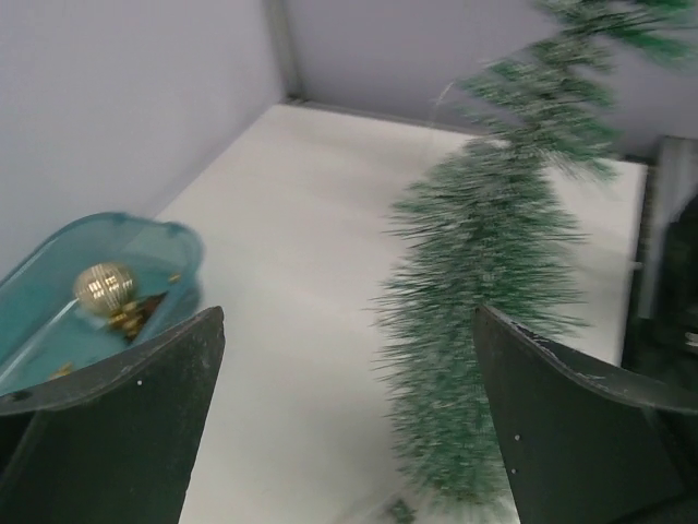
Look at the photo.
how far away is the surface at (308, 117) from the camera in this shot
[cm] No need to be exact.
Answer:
around 87 centimetres
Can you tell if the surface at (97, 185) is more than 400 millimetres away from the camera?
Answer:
yes
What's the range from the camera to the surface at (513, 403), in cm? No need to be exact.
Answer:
around 11 centimetres
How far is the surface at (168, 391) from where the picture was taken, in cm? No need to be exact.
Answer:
around 10 centimetres
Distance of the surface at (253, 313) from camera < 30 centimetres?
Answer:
no
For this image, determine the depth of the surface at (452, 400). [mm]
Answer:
around 276 millimetres
